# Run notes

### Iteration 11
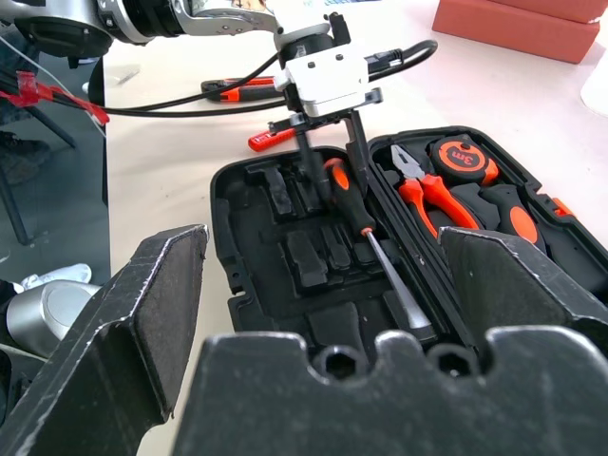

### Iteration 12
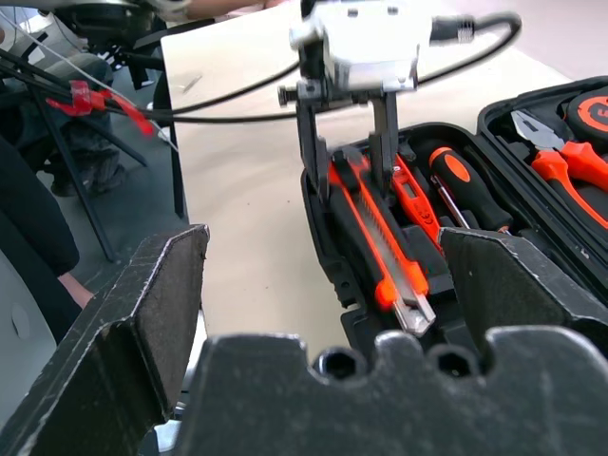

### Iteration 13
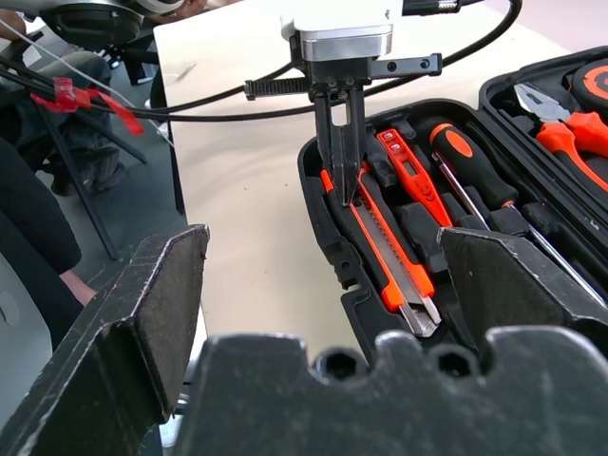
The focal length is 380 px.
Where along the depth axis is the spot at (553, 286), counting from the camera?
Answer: 63 millimetres.
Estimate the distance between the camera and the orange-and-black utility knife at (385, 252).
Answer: 225 millimetres.
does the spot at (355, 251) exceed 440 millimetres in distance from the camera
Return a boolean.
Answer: False
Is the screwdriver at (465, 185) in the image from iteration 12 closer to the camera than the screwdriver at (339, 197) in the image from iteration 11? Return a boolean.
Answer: True
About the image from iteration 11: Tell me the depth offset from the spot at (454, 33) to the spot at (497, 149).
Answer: -246 millimetres.
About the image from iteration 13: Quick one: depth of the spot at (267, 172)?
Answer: 320 millimetres.
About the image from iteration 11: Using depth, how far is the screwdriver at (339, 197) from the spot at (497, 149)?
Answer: 173 millimetres.
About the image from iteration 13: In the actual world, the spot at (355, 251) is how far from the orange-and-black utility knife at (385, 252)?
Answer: 17 millimetres.
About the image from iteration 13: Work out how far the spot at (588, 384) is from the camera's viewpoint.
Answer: 45 millimetres.
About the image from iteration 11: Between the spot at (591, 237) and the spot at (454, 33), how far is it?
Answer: 453 millimetres.
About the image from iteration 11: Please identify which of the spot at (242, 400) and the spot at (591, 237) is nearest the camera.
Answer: The spot at (242, 400).
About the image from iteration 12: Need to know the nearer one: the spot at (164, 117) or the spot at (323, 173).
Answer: The spot at (323, 173).
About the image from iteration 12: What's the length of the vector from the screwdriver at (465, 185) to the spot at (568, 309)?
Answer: 218 millimetres.
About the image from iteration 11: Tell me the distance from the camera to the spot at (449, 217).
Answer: 318 millimetres.
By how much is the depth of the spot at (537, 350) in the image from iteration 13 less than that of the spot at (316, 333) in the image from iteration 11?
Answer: 198 millimetres.
